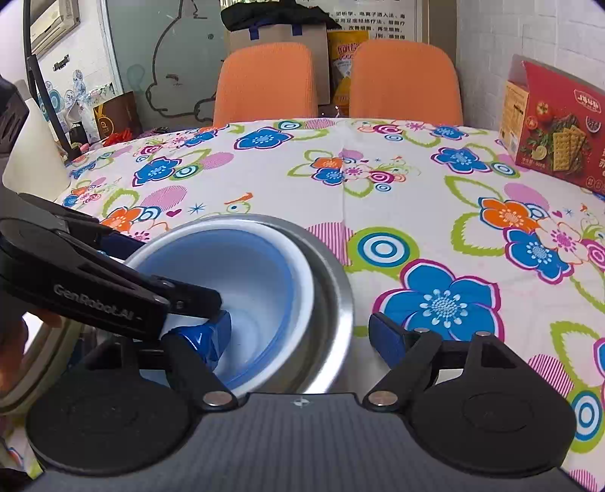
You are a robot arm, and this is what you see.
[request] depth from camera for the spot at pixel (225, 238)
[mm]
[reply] 165
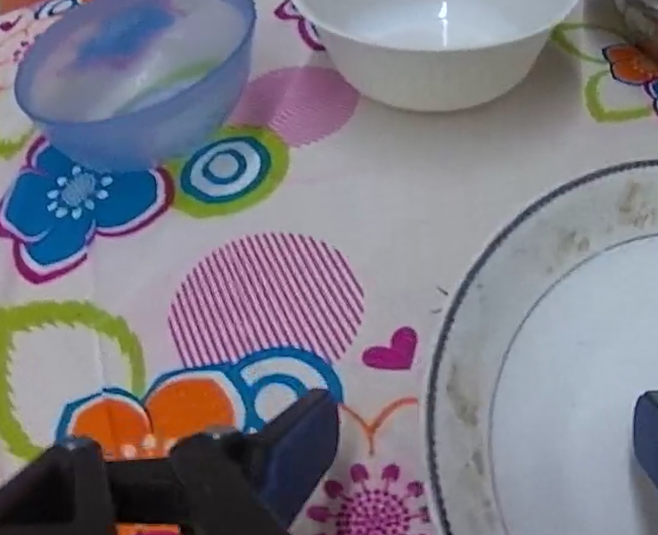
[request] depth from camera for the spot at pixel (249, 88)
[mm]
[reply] 281
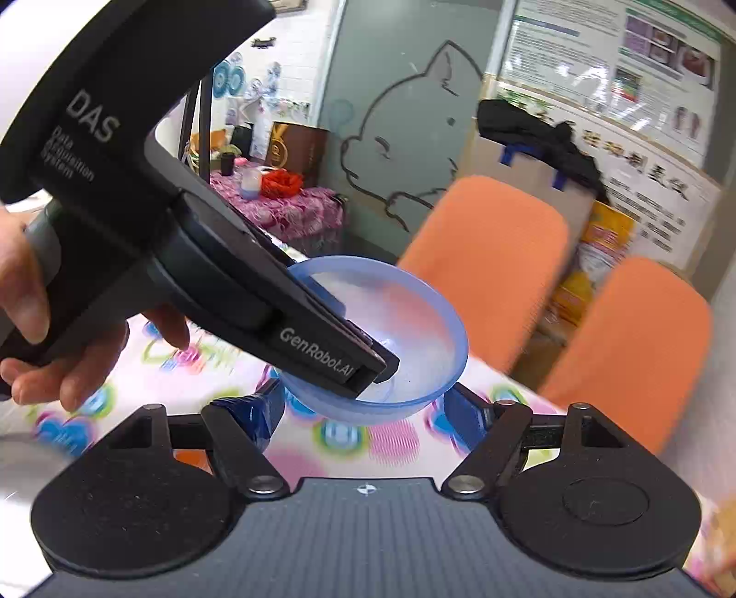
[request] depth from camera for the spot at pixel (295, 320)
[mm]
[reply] 96
